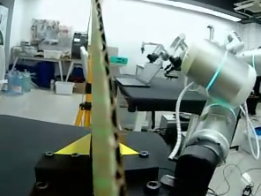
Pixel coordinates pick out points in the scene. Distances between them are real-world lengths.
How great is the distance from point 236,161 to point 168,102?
137.4 centimetres

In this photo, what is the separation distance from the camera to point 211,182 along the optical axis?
1550 millimetres

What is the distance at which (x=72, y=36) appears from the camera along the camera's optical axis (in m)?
4.39

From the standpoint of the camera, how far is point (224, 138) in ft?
1.12

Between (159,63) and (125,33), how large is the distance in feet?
9.38

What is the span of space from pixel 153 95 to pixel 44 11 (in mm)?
4308

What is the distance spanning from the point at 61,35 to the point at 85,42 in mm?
753

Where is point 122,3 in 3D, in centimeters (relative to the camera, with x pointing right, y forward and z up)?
(-15.8, 442.4, 246.1)

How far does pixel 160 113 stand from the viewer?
256.1cm

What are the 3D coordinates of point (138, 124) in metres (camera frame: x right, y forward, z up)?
(0.067, 1.420, -0.206)

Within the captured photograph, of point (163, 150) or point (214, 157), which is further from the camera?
point (163, 150)

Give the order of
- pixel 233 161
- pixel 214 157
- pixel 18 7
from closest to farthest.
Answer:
1. pixel 214 157
2. pixel 233 161
3. pixel 18 7

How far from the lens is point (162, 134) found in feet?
7.29

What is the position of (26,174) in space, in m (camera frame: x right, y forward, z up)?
(-0.235, 0.368, -0.194)

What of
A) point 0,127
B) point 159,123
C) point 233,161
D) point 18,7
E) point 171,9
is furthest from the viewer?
point 171,9

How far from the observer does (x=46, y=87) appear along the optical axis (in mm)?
4147

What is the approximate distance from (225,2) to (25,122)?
5.92 m

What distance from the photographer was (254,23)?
4.83m

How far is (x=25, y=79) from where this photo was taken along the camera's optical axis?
3334mm

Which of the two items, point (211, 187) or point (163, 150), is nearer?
point (163, 150)

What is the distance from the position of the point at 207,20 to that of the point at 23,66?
534.5 centimetres

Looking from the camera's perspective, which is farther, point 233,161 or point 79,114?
point 233,161

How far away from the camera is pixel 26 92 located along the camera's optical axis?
346.7 cm
